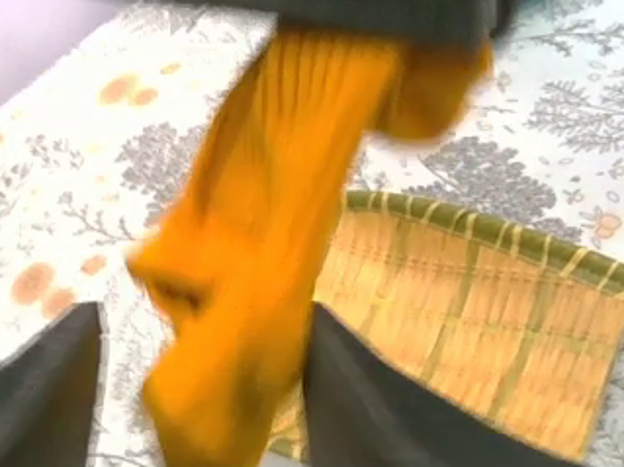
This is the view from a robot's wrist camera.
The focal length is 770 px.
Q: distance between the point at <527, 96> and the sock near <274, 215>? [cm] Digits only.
42.1
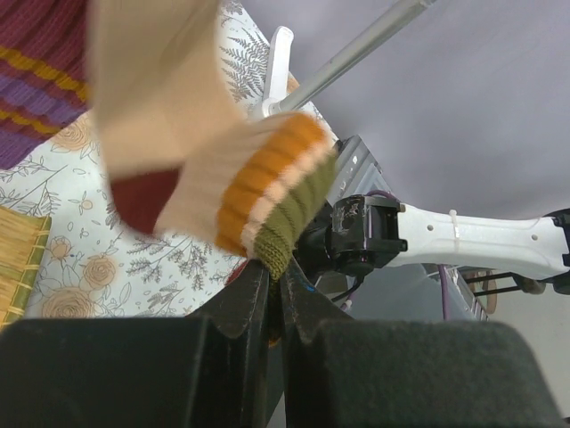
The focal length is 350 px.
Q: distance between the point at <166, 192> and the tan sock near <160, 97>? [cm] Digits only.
4.5
